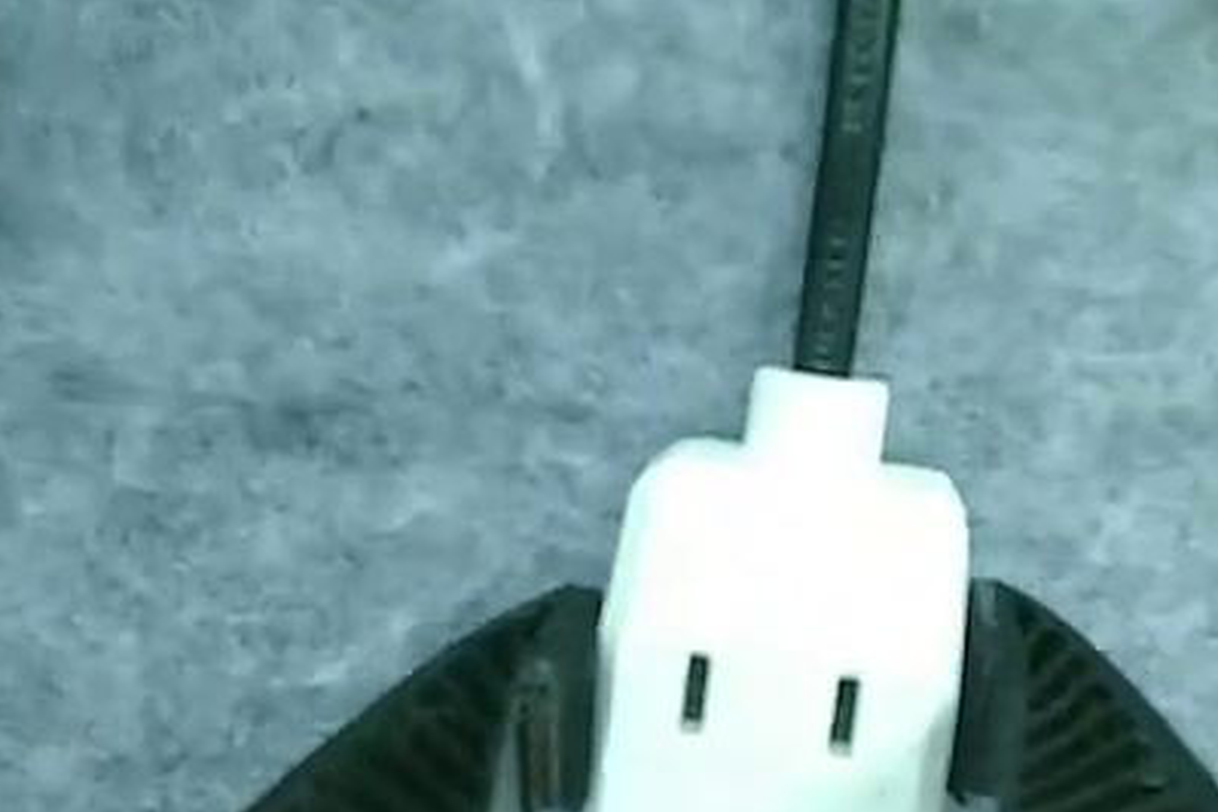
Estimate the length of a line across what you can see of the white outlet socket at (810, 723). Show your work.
Actual size ≈ 3.0 cm
Edges: (599, 695), (950, 743)
Size in pixels = √((950 - 599)² + (743 - 695)²) = 354 px
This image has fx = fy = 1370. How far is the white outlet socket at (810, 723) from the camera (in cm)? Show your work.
Distance from the camera = focal length · actual size / size in pixels = 1370 · 3.0 / 354 = 11.6 cm
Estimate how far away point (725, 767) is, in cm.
11.6
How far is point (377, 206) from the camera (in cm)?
12.6
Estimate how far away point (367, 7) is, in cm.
12.3
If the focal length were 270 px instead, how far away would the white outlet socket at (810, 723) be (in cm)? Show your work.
Distance from the camera = focal length · actual size / size in pixels = 270 · 3.0 / 354 = 2.3 cm
